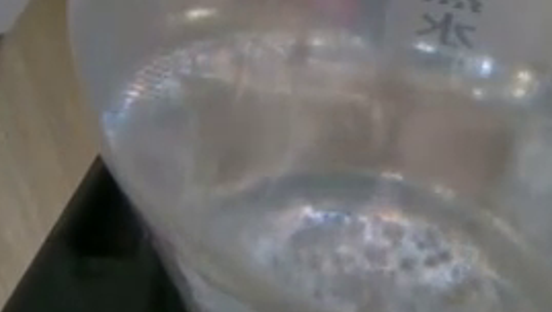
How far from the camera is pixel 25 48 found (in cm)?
40.5

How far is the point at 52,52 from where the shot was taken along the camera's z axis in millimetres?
416

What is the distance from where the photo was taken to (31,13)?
0.417 meters

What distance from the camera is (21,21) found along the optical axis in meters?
0.409
